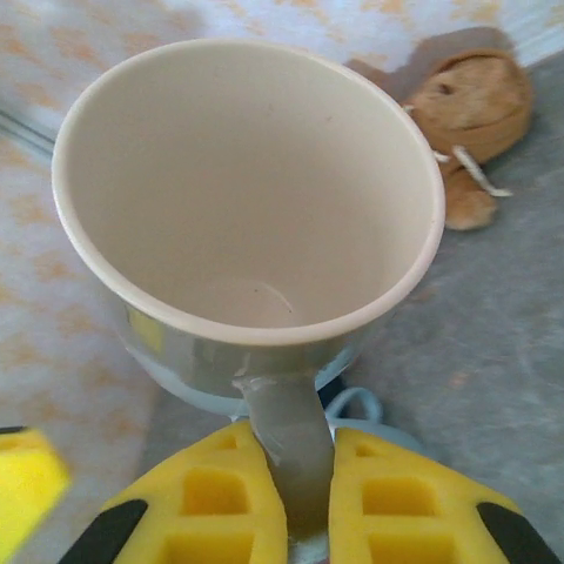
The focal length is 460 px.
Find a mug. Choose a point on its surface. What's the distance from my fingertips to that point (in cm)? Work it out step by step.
Where the fingertips would meet: pixel (313, 450), depth: about 9.3 cm
Mug: pixel (250, 196), depth: about 14.3 cm
Forward = object depth - fingertip depth = 14.3 - 9.3 = 5.0 cm
Right of the fingertips: about -1.9 cm
Down from the fingertips: about -6.1 cm
Total distance = sqrt(forward^2 + right^2 + down^2) = sqrt(5.0^2 + (-1.9)^2 + (-6.1)^2) = 8.1 cm
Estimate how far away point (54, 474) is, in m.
0.184
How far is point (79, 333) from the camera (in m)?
0.753
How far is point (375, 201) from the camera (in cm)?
12.2
